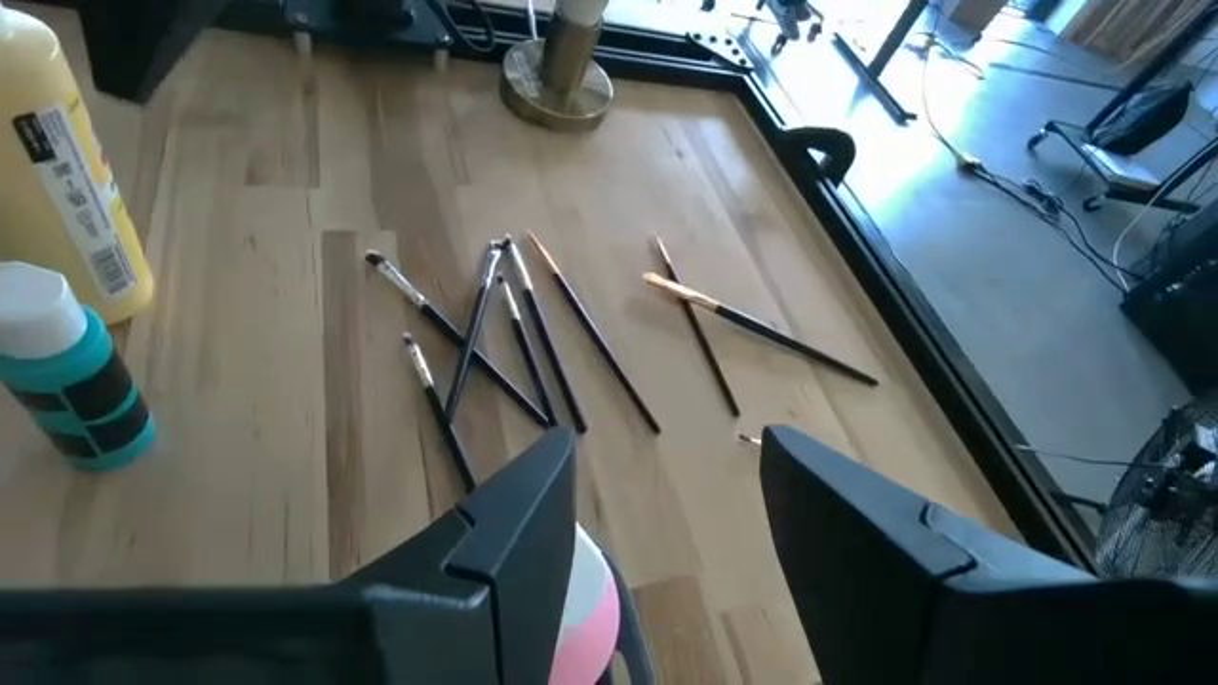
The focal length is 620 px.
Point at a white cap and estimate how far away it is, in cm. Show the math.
Position in the image: (44, 322)
Edge pixels: (43, 269), (43, 356)
Size in the image = 356 - 269 = 87 px
True size ~ 3.0 cm
Depth = focal length * true size / size in the image = 620 * 3.0 / 87 = 21.4 cm
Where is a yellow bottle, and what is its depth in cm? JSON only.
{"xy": [65, 221], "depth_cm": 25.3}
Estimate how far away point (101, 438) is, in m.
0.249
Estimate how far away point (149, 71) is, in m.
0.161
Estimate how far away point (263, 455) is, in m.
0.289
